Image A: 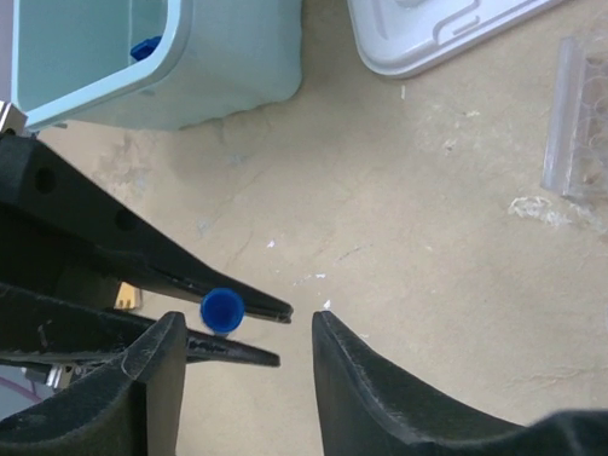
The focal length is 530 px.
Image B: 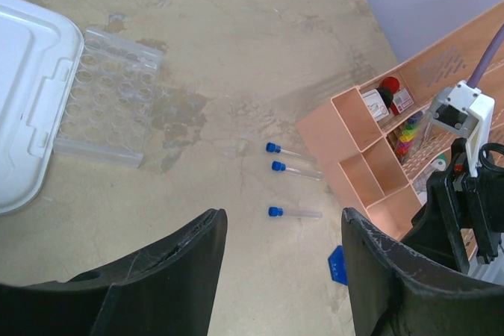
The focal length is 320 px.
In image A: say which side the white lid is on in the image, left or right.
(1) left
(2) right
(2)
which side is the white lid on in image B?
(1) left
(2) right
(1)
